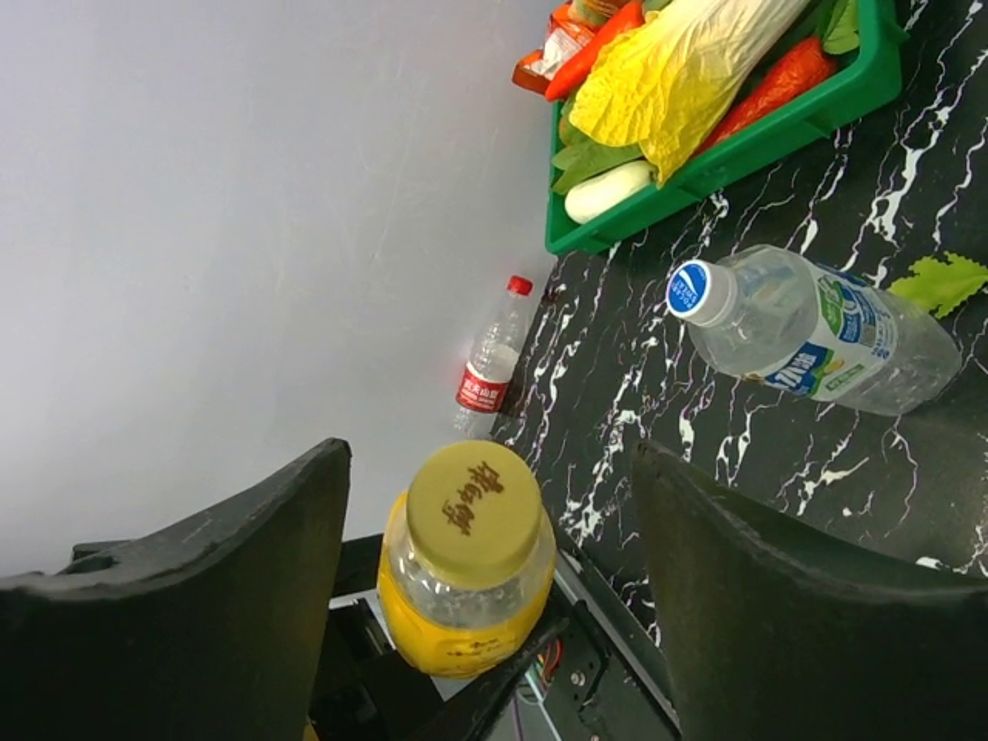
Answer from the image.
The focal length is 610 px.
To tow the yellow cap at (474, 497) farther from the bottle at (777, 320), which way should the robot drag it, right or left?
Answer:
Left
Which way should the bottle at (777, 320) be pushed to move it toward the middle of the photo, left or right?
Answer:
Left
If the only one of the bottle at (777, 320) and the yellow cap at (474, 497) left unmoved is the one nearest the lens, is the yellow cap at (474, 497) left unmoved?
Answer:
Yes
